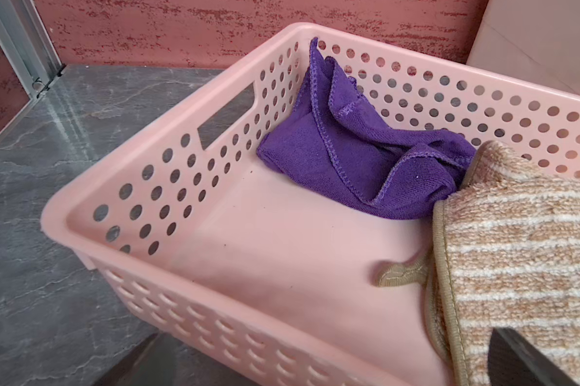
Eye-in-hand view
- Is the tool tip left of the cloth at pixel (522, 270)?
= Yes
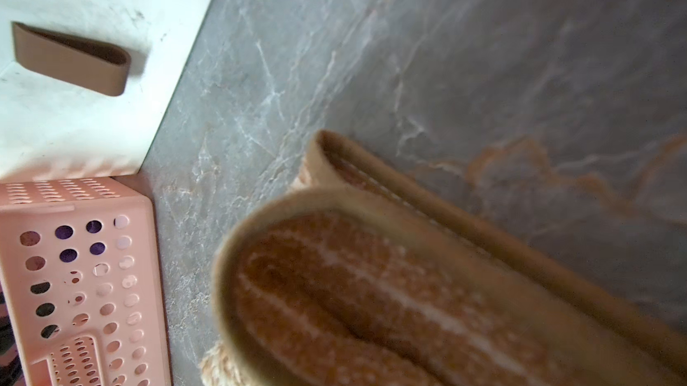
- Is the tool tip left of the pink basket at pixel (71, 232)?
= No
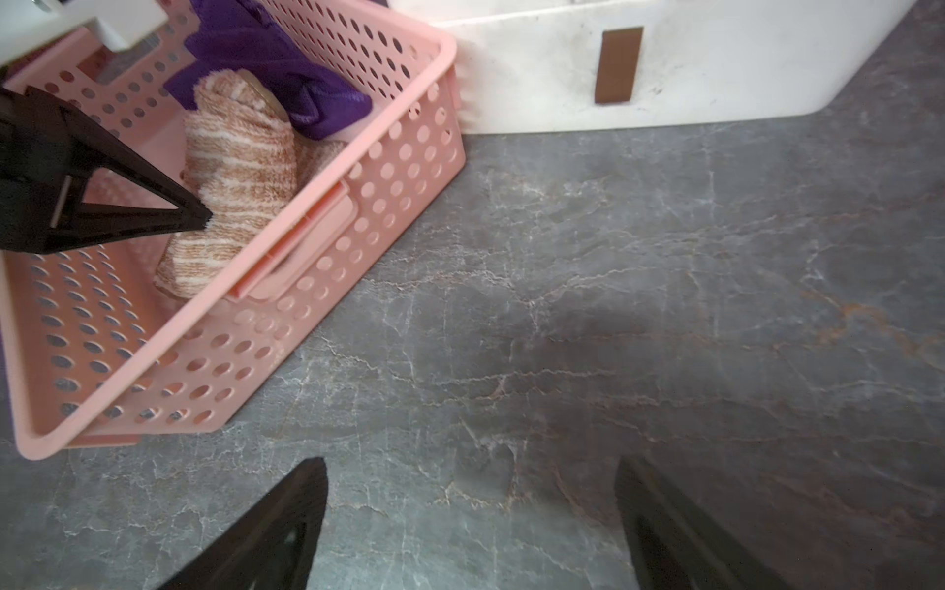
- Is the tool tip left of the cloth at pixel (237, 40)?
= No
